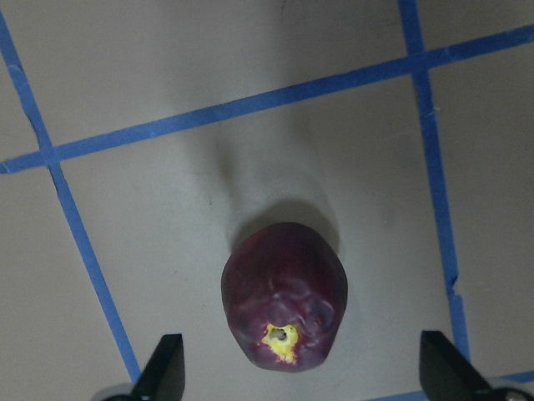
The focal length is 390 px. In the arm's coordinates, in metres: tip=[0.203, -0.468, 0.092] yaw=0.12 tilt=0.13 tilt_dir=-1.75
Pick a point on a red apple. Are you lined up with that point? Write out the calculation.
Red apple: pixel (284, 279)
Spot straight below the gripper: (296, 298)
Error right in the image ≈ -0.006 m
Error up in the image ≈ 0.008 m
Image right, in the arm's axes = (cos(yaw), sin(yaw)) = (cos(0.12), sin(0.12)) = (0.993, 0.120)
Image up, in the arm's axes = (-sin(yaw), cos(yaw)) = (-0.120, 0.993)
Move = error right · image right + error up · image up = -0.006 · (0.993, 0.120) + 0.008 · (-0.120, 0.993) = (-0.007, 0.007) m
Goal = tip + move = (0.203, -0.468) + (-0.007, 0.007) = (0.196, -0.461) m
Distance to move = √((-0.007)² + 0.007²) = 0.010 m
Lined up (within 0.02 m)? 0.010 < 0.02, so yes
